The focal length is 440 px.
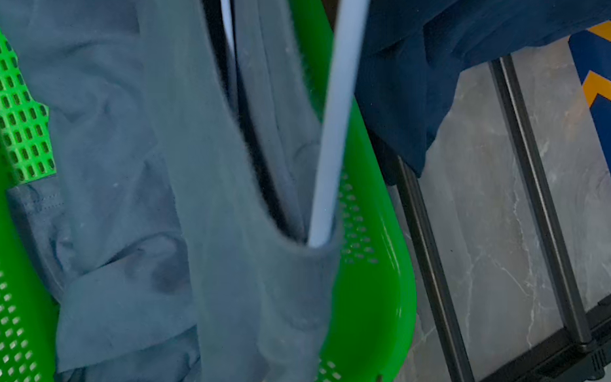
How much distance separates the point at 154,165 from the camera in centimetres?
27.4

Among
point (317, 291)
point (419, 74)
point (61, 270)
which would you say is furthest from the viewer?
point (419, 74)

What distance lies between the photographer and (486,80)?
484 millimetres

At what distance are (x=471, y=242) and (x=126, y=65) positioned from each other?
0.359 meters

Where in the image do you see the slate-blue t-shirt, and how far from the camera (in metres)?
(86, 59), 0.263 metres

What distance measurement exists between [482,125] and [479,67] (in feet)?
0.193

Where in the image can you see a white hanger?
(345, 26)

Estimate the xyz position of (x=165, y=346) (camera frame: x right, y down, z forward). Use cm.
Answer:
(-9.7, 9.8, 30.1)

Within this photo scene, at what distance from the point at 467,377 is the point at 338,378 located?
0.166 m

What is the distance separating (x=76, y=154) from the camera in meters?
0.263

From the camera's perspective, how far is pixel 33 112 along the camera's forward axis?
0.965 feet

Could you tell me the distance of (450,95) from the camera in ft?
1.471

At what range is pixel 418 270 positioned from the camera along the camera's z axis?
426 mm

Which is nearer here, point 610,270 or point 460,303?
point 460,303

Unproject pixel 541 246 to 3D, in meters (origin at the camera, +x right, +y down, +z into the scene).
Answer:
(0.253, 0.054, 0.496)

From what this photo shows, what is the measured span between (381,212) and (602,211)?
0.395 metres

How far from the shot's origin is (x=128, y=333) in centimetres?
27.5

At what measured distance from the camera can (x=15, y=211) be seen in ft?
0.904

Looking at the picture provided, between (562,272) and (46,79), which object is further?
(562,272)
